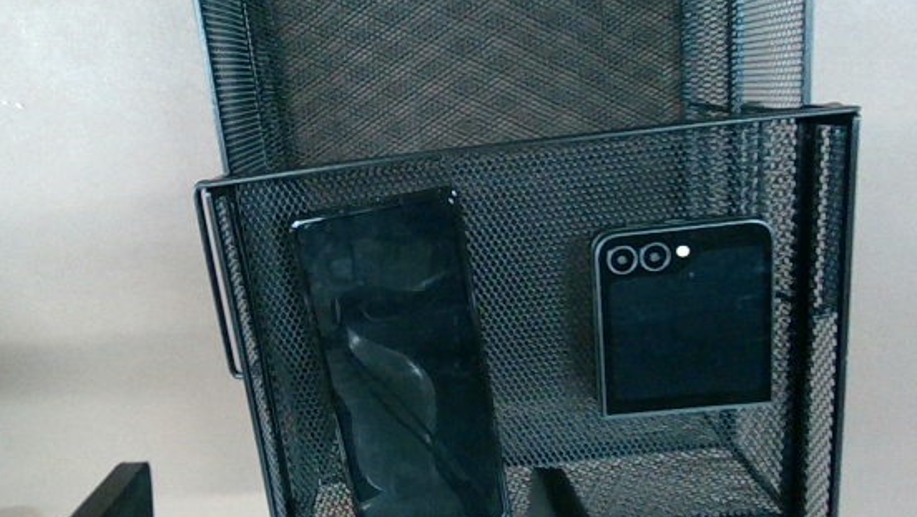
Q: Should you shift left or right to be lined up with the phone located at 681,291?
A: From what I can see, right.
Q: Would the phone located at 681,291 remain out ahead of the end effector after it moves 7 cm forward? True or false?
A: true
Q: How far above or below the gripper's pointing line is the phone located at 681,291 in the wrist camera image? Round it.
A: Looks like 3 cm up.
